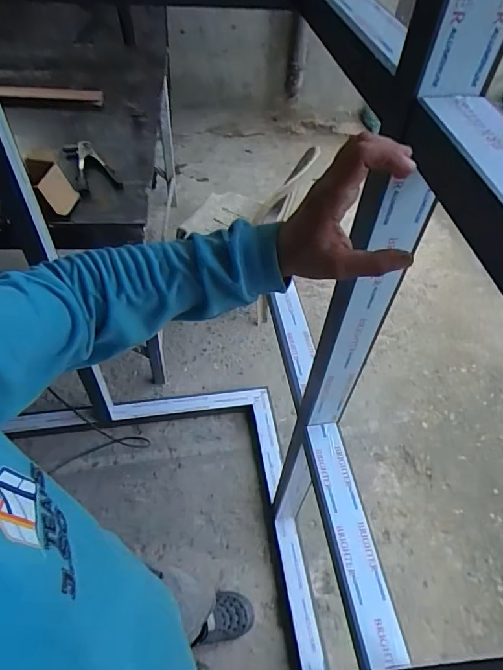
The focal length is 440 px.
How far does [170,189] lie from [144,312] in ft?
7.481

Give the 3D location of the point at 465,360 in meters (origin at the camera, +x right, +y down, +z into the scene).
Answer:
(0.943, 0.113, 1.927)

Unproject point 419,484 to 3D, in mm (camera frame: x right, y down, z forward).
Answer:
(606, 540, 1577)

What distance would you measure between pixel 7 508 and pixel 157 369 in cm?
145.3

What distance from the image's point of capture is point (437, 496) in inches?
60.93

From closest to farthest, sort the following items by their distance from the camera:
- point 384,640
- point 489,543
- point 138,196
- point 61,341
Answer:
point 61,341
point 384,640
point 138,196
point 489,543

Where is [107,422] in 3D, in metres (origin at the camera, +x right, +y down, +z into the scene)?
(-0.522, 0.319, 1.587)

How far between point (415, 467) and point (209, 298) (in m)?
1.450

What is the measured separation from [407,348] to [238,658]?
4.386 feet

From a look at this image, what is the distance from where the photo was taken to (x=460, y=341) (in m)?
2.002

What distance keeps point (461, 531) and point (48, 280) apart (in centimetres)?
155.8

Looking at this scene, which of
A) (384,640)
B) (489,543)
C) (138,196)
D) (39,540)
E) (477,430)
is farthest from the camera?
(477,430)

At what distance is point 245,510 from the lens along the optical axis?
58.19 inches

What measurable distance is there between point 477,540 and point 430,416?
460mm

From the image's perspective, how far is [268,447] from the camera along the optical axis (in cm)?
156.6

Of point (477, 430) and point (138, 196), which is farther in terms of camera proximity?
point (477, 430)

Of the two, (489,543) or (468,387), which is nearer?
(489,543)

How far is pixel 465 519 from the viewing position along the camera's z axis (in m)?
1.492

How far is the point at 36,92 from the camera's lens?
163.1 cm

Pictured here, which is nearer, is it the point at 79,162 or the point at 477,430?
the point at 79,162

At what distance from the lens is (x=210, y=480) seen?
153.5cm

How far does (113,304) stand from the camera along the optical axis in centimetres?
42.7

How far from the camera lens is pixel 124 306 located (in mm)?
431
